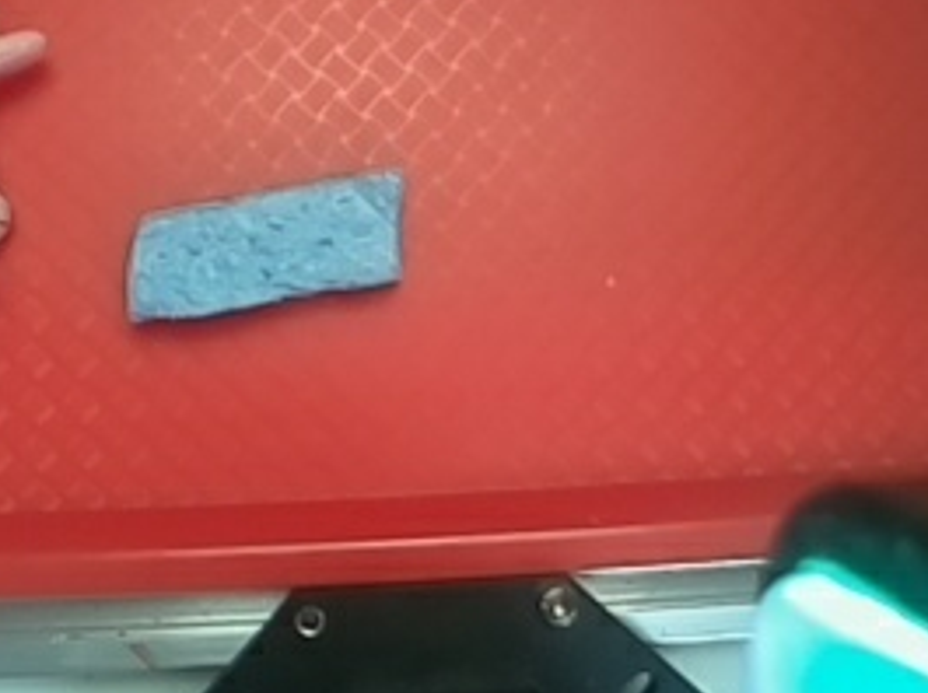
Compared to the light-blue sponge, is the red tray at 828,274 more to the left or to the right in this photo? Answer: right
Is the light-blue sponge small enough across to fit between gripper fingers set to 0.6 inches? (yes/no) Answer: no
